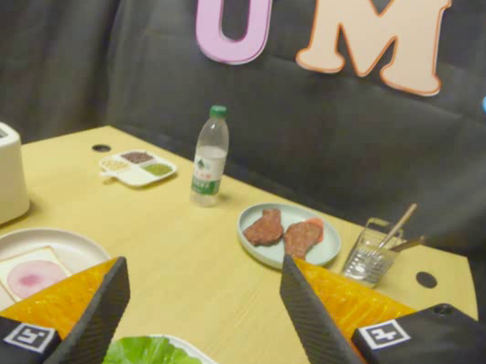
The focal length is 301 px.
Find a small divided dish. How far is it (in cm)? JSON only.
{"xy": [138, 168], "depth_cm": 70.9}
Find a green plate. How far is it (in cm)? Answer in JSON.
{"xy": [258, 251], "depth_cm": 46.2}
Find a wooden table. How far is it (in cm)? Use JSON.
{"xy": [186, 273], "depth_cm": 42.8}
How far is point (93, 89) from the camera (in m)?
1.090
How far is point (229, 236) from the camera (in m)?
0.534
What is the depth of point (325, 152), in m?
0.714
